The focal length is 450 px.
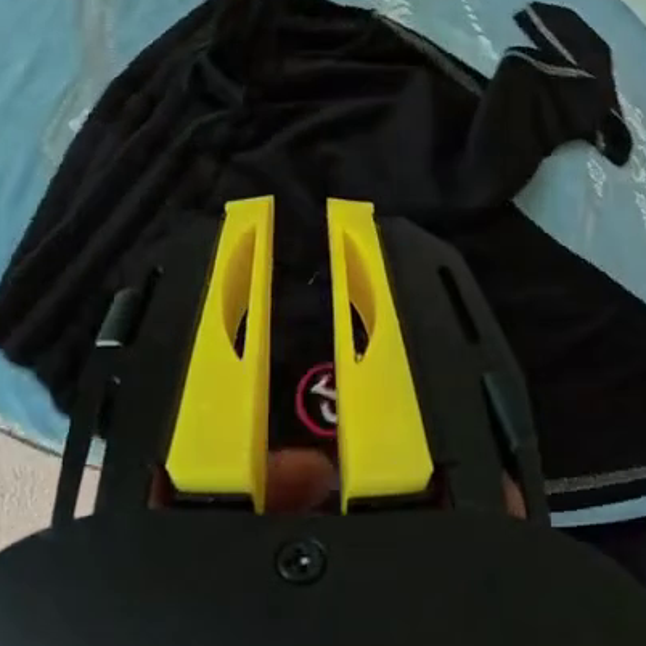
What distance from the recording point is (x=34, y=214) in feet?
0.842

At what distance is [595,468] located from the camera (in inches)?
16.13

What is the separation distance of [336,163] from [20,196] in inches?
9.24

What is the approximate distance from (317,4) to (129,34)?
179mm

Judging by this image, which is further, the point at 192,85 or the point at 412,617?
the point at 192,85

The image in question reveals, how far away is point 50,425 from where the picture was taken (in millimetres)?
266

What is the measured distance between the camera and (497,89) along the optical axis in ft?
1.388

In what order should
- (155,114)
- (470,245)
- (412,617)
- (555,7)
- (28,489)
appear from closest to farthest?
1. (412,617)
2. (155,114)
3. (470,245)
4. (555,7)
5. (28,489)

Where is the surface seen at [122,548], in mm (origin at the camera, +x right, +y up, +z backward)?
(-26, -31, -54)

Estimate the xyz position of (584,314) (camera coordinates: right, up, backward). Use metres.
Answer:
(0.274, -0.001, -0.438)

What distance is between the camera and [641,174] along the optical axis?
57.3 cm

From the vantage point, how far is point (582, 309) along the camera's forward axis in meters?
0.438

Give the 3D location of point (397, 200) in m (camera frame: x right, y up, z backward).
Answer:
(0.061, 0.097, -0.352)

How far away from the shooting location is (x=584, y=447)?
1.336 feet

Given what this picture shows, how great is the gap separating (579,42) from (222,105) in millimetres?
569

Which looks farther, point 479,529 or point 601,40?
point 601,40

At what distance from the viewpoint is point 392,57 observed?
381 mm

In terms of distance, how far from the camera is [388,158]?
0.360m

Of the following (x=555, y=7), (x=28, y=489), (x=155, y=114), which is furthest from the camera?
(x=28, y=489)

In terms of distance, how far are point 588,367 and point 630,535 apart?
0.337m

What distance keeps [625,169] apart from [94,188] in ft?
2.223

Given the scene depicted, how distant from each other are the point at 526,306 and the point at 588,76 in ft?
1.093

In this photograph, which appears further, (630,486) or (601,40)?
(601,40)
